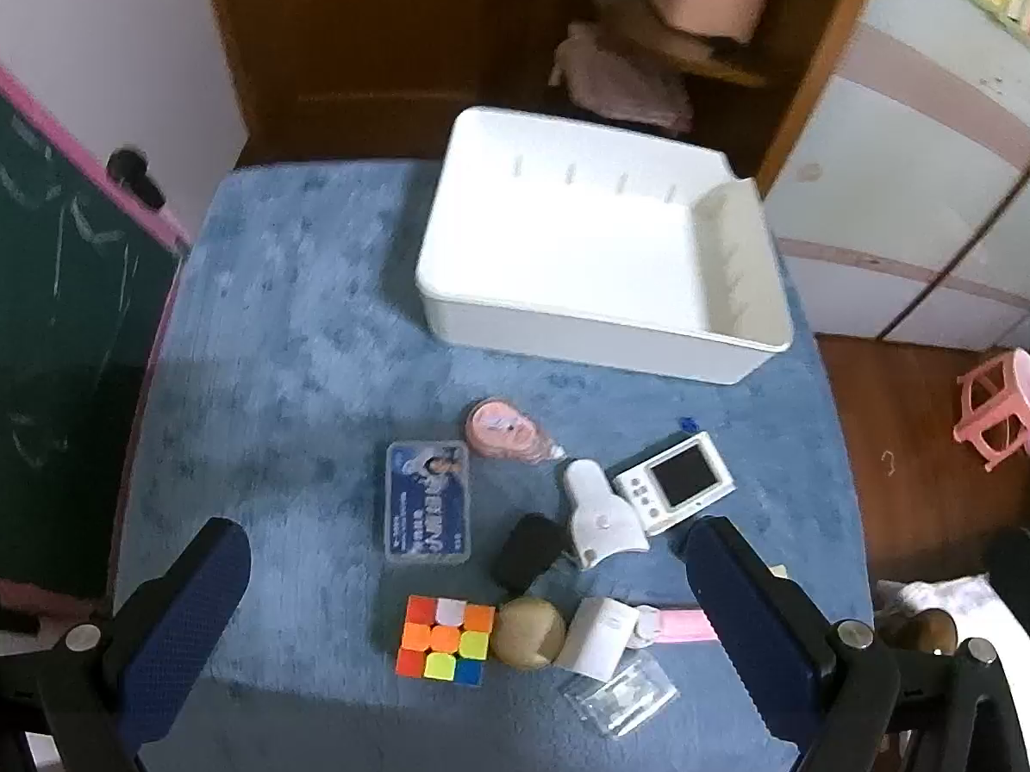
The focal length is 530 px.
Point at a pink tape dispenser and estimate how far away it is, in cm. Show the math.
Pixel: (496, 427)
Opposite edges: (464, 423), (549, 436)
Apparent span = √((549 - 464)² + (436 - 423)²) = 86 px
Physical span ≈ 6.5 cm
Depth = focal length × physical span / apparent span = 530 × 6.5 / 86 = 40.1 cm
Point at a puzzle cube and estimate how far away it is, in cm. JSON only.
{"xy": [444, 641], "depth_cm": 29.3}
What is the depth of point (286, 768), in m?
0.284
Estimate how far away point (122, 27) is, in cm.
70.2
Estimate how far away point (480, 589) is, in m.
0.357
